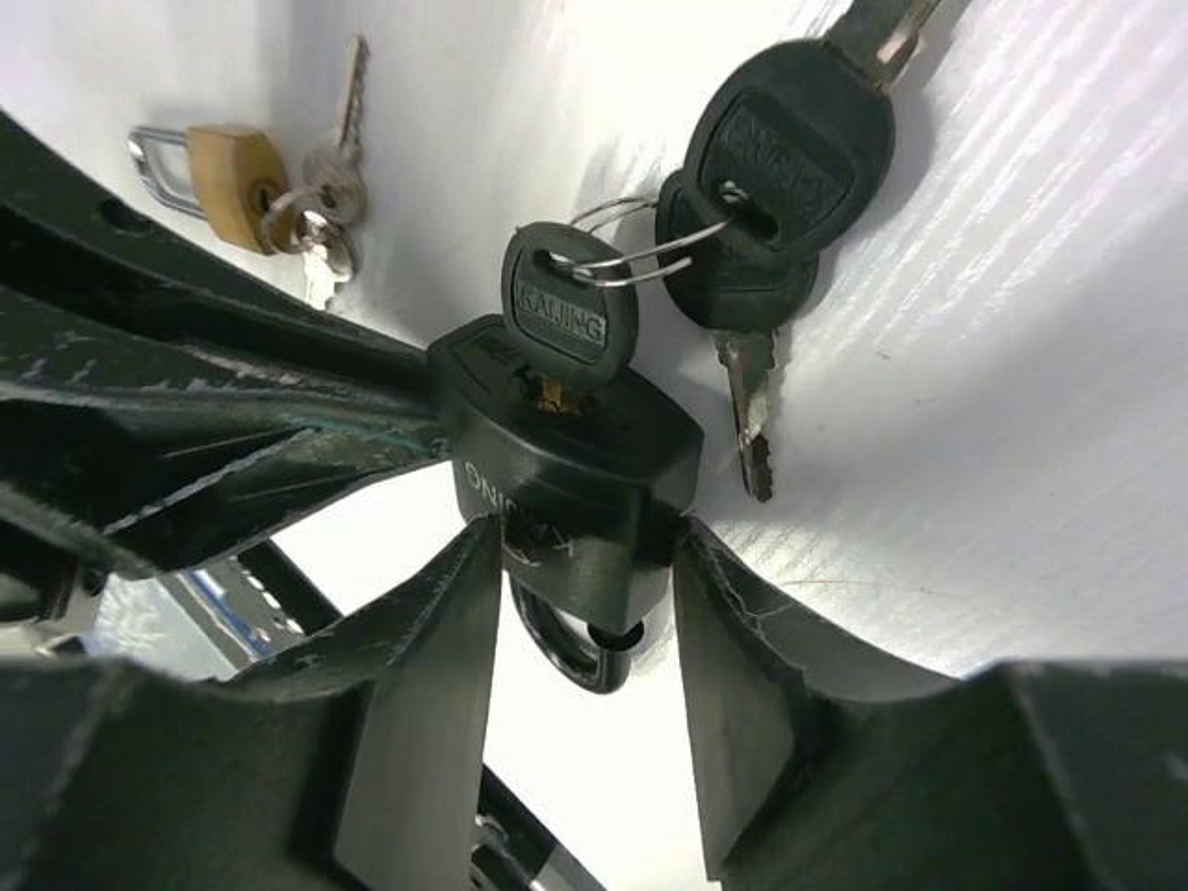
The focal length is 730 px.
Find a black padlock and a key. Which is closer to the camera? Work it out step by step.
Black padlock: at (591, 487), depth ≈ 13.0 cm
Key: at (793, 134), depth ≈ 10.0 cm
Depths: 10.0 < 13.0
Closer to the camera: key
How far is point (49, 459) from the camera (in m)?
0.138
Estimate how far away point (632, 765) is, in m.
0.218
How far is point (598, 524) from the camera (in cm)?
13.5
